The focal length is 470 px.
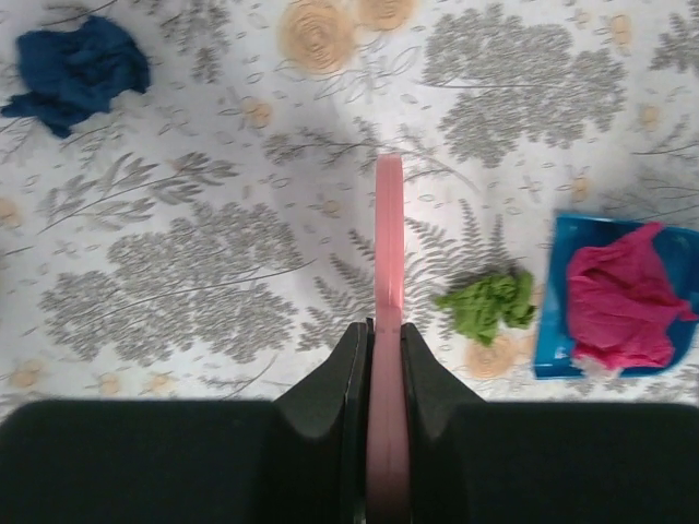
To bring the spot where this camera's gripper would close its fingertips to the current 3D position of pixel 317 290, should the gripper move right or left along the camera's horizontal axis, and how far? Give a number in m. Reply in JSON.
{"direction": "left", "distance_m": 0.032}

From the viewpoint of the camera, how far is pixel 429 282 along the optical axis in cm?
30.9

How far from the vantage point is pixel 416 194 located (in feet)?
0.946

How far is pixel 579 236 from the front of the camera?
0.310 meters

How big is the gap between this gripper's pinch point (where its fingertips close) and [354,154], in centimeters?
15.3

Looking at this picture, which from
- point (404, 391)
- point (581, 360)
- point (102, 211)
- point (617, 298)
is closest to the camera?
point (404, 391)

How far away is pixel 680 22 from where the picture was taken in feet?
0.879

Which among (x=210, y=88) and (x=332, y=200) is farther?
(x=332, y=200)

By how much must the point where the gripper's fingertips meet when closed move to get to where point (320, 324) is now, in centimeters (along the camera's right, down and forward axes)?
(-3.0, 2.1, 16.3)

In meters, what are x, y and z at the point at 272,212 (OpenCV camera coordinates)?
(-0.045, -0.029, 0.283)

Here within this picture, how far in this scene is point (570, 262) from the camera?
0.315 meters

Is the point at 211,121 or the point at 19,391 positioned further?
the point at 19,391

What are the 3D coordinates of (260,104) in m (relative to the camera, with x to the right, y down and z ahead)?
(-0.048, -0.086, 0.262)

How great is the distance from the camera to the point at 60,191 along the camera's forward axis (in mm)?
268

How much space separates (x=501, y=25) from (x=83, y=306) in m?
0.293

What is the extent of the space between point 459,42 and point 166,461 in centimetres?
27.6

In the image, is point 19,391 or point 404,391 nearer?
point 404,391

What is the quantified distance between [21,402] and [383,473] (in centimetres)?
31.3

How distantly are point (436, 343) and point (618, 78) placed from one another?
20.7cm

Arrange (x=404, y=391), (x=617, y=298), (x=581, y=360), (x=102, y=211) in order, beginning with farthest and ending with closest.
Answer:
(x=581, y=360), (x=617, y=298), (x=102, y=211), (x=404, y=391)

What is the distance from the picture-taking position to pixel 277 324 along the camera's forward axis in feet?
1.012

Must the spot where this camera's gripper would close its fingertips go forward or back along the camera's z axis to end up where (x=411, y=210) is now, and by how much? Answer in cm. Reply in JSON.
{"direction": "forward", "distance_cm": 14.3}

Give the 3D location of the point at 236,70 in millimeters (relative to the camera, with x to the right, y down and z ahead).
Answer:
(-59, -101, 255)

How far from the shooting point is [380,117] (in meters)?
0.271

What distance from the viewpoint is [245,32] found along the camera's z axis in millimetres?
250

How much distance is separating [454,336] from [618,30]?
21.9 centimetres
